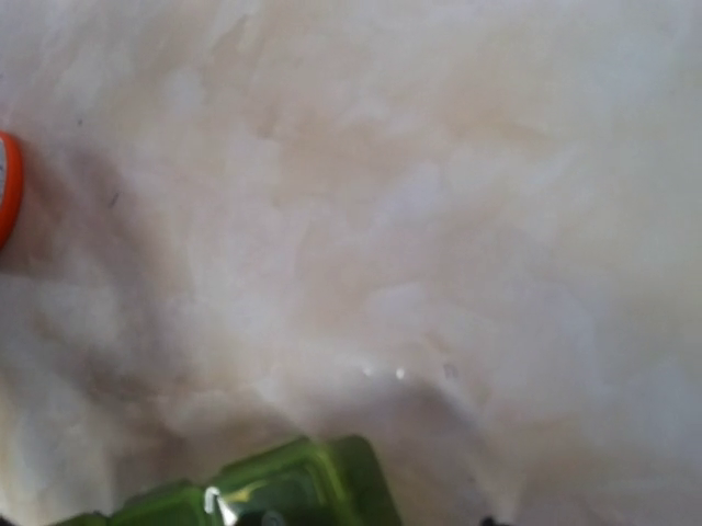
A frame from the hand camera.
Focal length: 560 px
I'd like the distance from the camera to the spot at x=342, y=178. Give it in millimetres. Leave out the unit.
124
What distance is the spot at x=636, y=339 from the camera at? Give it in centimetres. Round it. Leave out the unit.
9
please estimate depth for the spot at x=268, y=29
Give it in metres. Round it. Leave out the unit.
0.14
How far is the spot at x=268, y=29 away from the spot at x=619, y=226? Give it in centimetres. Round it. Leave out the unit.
10
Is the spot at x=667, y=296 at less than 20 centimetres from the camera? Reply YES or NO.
YES
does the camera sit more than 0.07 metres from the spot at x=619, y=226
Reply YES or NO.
YES
